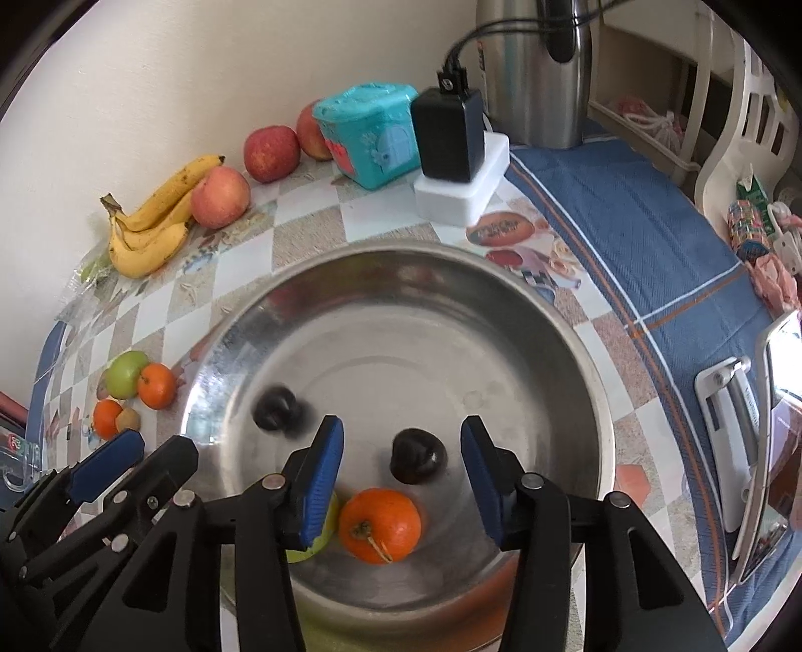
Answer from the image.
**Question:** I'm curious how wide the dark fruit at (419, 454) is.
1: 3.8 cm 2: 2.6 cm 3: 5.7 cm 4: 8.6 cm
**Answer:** 2: 2.6 cm

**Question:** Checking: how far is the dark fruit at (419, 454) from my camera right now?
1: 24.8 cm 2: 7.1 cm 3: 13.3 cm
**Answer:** 3: 13.3 cm

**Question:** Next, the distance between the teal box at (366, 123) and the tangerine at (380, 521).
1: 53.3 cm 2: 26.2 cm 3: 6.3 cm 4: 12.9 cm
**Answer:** 2: 26.2 cm

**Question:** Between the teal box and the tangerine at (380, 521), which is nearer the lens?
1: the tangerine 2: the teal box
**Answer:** 1: the tangerine

